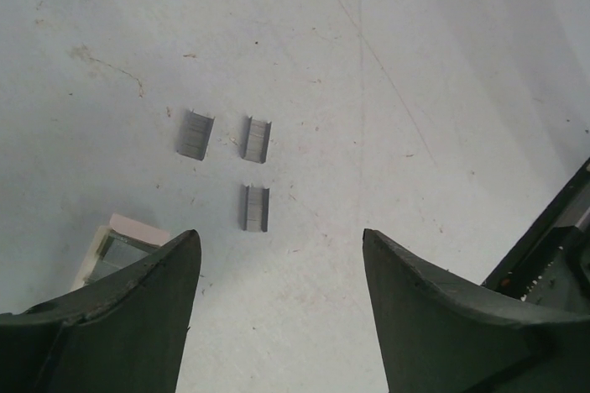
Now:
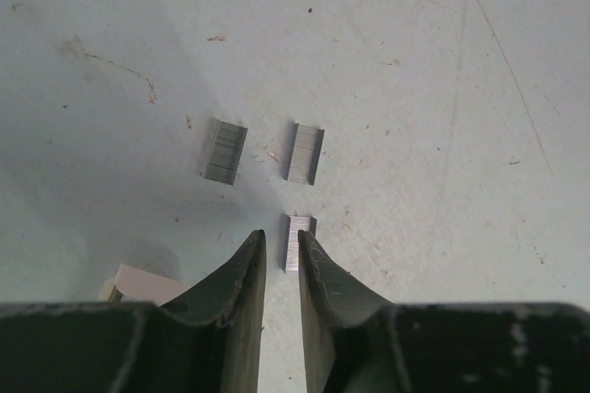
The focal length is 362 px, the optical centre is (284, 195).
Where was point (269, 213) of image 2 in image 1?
[232, 184]
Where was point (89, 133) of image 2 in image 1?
[89, 115]
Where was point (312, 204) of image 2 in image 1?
[264, 178]
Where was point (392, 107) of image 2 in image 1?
[318, 111]
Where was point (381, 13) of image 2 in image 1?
[305, 48]
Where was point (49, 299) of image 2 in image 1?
[42, 251]
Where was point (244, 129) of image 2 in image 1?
[211, 120]
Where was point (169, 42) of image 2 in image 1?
[154, 55]
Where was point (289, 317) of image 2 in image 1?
[250, 271]
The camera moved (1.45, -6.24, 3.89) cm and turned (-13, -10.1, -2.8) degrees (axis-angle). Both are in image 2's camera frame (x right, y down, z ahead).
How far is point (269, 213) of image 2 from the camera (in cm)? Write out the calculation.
In image 1: (232, 184)
Lens distortion: small
With the camera's turn undone = (232, 184) rotated by (13, 10.1, 2.8) degrees = (298, 99)
Shift in y = 99 - 213 = -114 px
Pixels from centre = 99 - 195 = -96 px
Depth = (focal length · move down - pixels from centre · move ahead) / shift = (362 · (-6.24) - (-96) · 3.89) / (-114) = (-2258.88 - (-373.44)) / (-114) = -1885.44 / (-114) = 16.5 cm
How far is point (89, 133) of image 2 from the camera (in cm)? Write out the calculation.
In image 1: (89, 115)
Lens distortion: small
With the camera's turn undone = (89, 115) rotated by (13, 10.1, 2.8) degrees = (159, 24)
Shift in y = 24 - 133 = -109 px
Pixels from centre = 24 - 195 = -171 px
Depth = (focal length · move down - pixels from centre · move ahead) / shift = (362 · (-6.24) - (-171) · 3.89) / (-109) = (-2258.88 - (-665.19)) / (-109) = -1593.69 / (-109) = 14.6 cm
